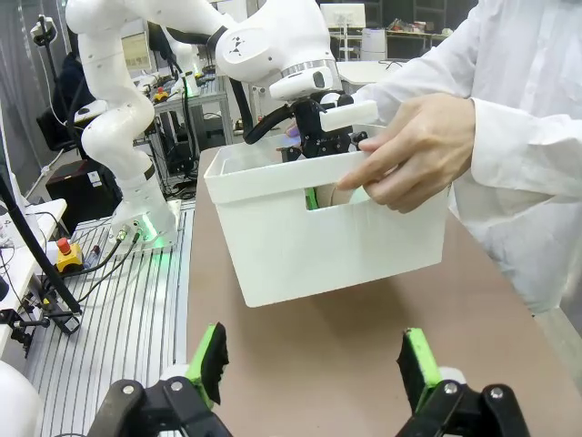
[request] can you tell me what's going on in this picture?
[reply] a person in a white top is holding a white bin over a brown table while a white robot arm reaches to it, with an open gripper in the foreground and a cluttered lab behind.
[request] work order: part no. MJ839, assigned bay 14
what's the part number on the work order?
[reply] MJ839
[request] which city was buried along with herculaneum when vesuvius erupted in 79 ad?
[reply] pompeii
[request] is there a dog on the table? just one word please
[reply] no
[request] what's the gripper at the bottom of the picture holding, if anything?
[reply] nothing, it's open and empty
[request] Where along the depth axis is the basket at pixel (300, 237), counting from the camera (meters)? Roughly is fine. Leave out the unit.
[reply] 0.36
